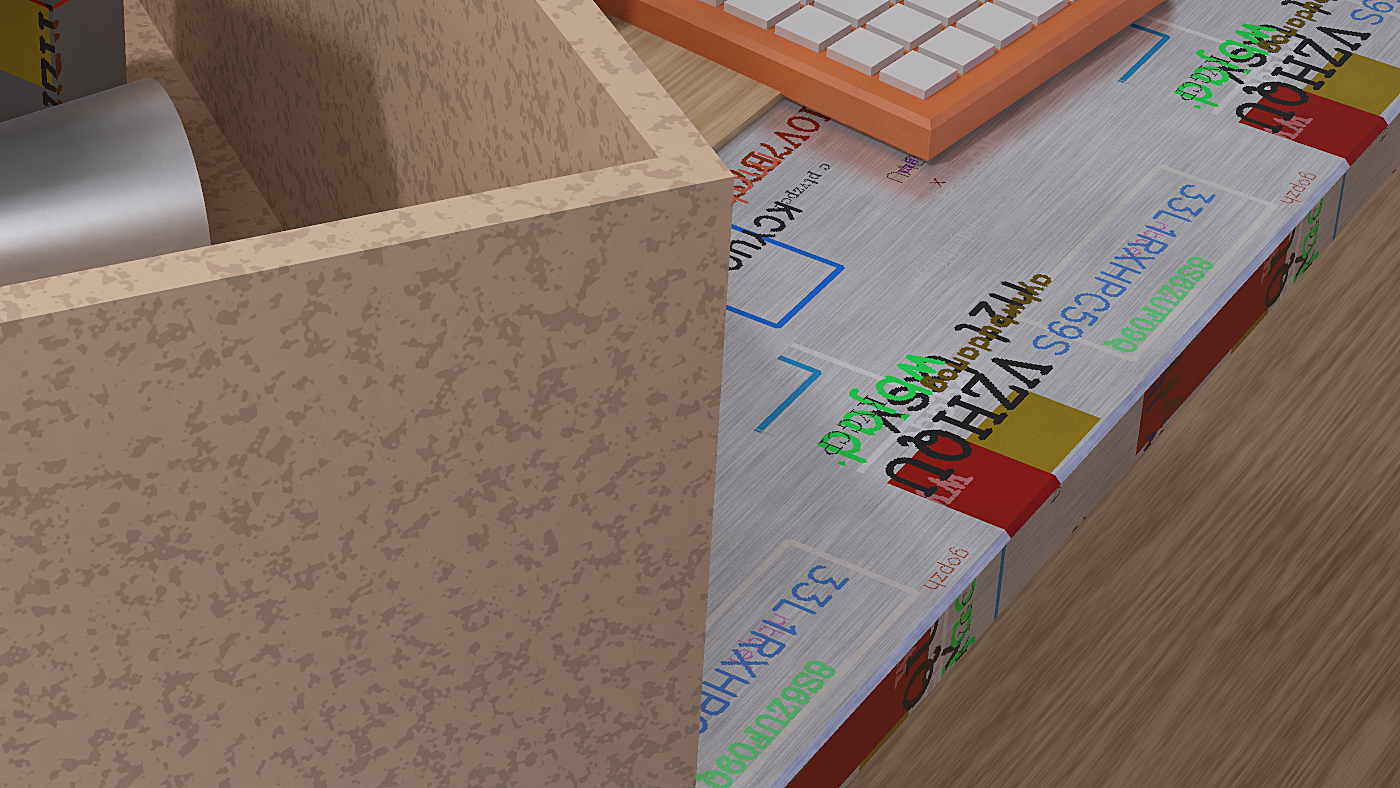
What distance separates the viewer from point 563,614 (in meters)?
0.863

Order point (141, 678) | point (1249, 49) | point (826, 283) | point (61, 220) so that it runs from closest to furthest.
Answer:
point (141, 678), point (61, 220), point (826, 283), point (1249, 49)

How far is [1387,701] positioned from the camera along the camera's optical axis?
2174mm

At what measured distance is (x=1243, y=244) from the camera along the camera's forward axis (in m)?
1.118

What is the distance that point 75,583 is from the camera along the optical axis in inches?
31.60

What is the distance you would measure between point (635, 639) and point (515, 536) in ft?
0.153

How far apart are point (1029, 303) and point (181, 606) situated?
1.120 ft

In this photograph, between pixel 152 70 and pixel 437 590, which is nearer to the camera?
pixel 437 590

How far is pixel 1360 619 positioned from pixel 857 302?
1.200 meters

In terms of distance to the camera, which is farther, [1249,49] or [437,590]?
[1249,49]

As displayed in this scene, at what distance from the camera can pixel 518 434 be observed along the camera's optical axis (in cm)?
82.9

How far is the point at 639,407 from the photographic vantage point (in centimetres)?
83.9

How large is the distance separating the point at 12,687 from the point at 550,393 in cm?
12.5

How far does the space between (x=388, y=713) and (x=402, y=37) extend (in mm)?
184

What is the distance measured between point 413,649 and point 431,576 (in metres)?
0.019

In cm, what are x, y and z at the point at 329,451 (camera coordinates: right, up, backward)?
(-7.5, -1.2, -81.1)

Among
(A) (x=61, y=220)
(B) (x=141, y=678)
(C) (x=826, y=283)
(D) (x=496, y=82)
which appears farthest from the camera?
(C) (x=826, y=283)

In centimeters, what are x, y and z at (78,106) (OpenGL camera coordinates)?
(-15.8, 7.3, -101.7)

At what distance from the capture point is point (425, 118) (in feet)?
3.134

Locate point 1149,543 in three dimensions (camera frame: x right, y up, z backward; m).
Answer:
(0.256, -0.085, -2.278)

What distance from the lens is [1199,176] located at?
1146 mm

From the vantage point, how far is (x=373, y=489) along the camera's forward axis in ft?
2.694

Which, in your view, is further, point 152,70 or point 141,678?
point 152,70
